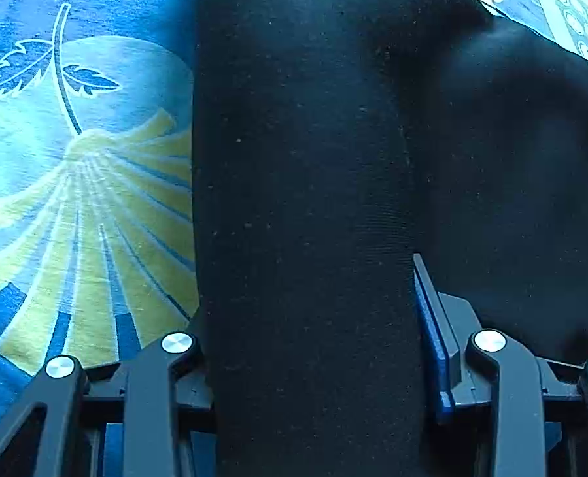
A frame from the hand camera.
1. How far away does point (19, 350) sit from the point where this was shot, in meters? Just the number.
0.107
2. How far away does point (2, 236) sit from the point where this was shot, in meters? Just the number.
0.111
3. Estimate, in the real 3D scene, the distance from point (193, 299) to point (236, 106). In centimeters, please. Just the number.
7.2
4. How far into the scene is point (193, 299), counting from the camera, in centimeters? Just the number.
13.4
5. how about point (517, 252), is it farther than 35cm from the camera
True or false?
False.
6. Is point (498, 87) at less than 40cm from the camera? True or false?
True.
